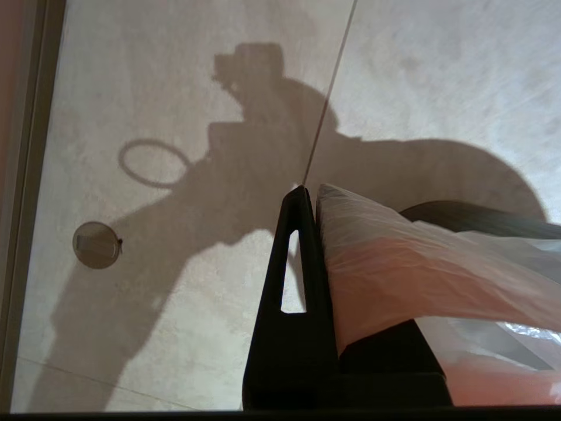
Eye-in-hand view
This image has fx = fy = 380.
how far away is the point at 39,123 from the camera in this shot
Around 45.6 cm.
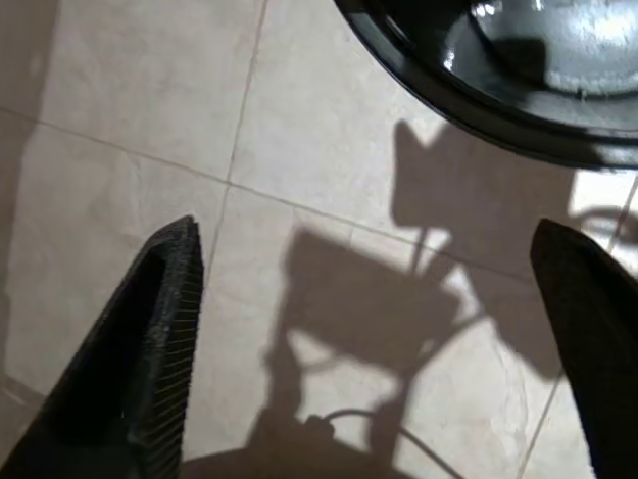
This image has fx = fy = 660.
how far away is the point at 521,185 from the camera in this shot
Around 48.8 cm.
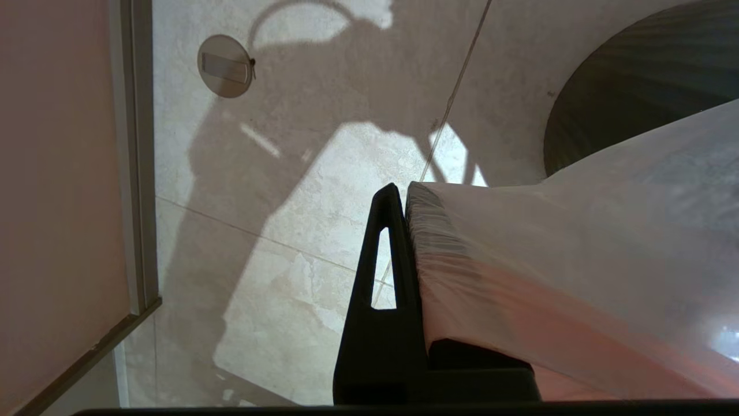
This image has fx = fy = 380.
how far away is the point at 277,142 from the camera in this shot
Around 41.7 cm.
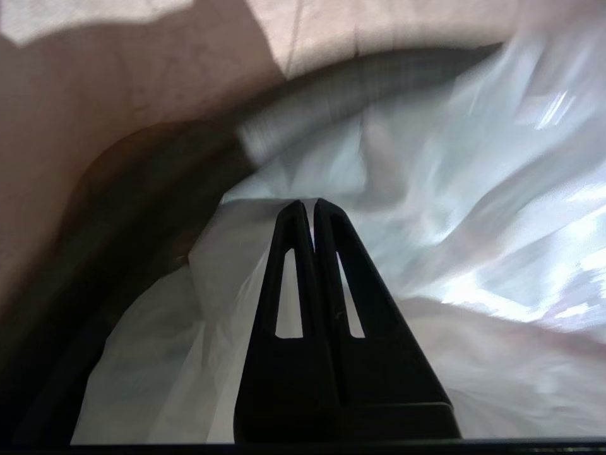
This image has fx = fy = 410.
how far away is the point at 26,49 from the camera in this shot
Around 25.4 cm.
